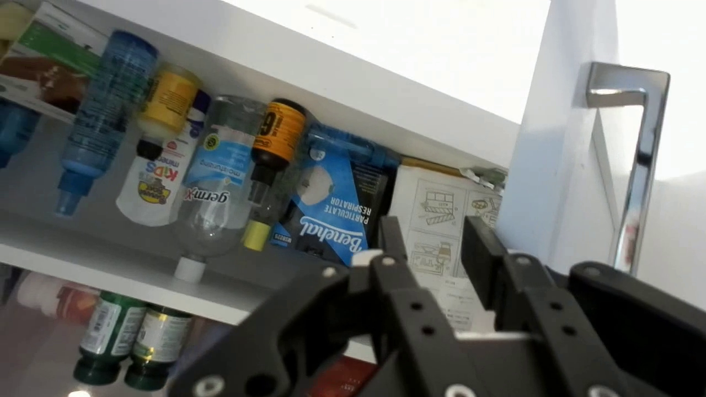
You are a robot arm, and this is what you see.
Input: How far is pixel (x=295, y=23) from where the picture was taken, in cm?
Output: 76.3
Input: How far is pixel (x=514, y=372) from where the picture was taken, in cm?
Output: 8.5
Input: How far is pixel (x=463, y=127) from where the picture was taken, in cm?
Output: 44.8
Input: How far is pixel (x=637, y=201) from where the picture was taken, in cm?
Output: 16.5
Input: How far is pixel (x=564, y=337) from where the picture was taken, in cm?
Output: 8.6
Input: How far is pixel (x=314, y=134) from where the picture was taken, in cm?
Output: 51.3
